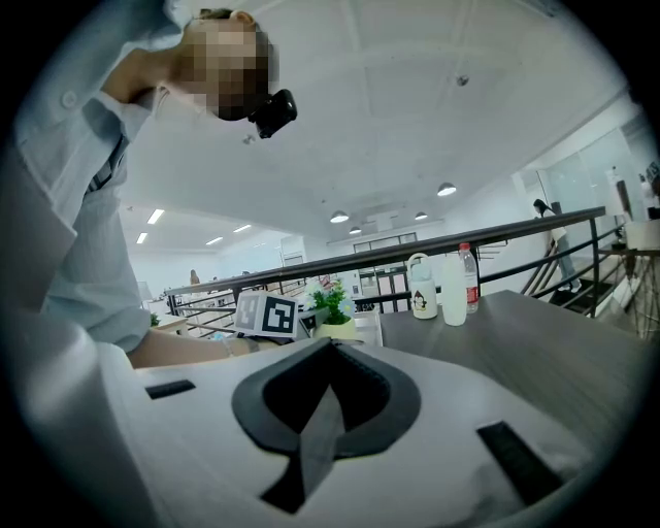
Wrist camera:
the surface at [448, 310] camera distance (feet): 1.2
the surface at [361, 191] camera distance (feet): 16.6
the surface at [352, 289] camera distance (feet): 27.5
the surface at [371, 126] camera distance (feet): 8.3
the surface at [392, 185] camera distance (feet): 15.8
